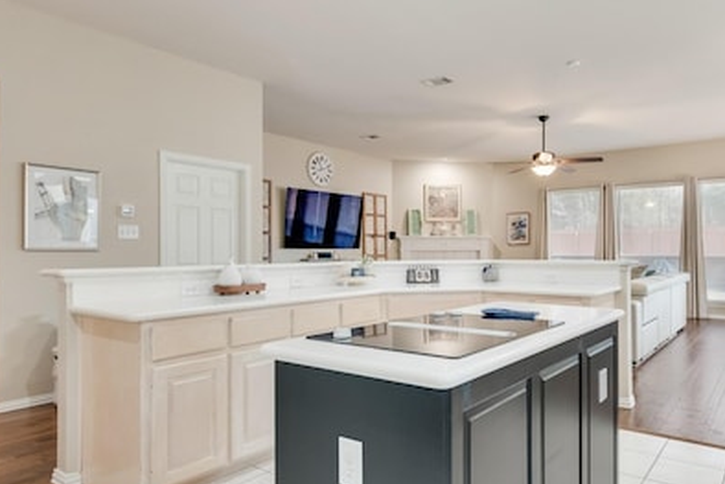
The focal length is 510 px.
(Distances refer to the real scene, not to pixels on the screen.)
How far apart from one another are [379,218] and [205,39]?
5434 millimetres

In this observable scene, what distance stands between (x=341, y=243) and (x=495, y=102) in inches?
149

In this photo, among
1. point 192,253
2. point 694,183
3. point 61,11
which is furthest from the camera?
point 694,183

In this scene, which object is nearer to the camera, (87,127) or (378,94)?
(87,127)

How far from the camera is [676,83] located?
15.8ft

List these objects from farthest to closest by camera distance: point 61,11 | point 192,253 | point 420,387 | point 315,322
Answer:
point 192,253
point 61,11
point 315,322
point 420,387

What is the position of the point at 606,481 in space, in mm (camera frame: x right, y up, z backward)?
(1044, -1026, -2038)

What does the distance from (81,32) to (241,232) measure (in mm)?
2047

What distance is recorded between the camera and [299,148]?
8.25 metres

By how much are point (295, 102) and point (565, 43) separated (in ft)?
10.6

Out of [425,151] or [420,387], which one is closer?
[420,387]

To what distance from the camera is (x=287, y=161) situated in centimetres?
811

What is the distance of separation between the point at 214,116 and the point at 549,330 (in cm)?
422

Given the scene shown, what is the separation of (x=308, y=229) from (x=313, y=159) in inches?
45.6

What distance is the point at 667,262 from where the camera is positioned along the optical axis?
7.78 metres

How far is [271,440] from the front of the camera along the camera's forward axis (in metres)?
3.10

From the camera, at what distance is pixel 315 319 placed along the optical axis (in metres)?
3.31

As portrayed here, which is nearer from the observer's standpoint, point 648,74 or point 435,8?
point 435,8

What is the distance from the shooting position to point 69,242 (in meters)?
4.33

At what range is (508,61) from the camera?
4.46 metres

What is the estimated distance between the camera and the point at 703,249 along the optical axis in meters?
7.52

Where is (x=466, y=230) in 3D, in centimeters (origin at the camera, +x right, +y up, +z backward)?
(205, 21, -971)

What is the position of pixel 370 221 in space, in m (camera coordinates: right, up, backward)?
(0.21, 0.36, -9.23)
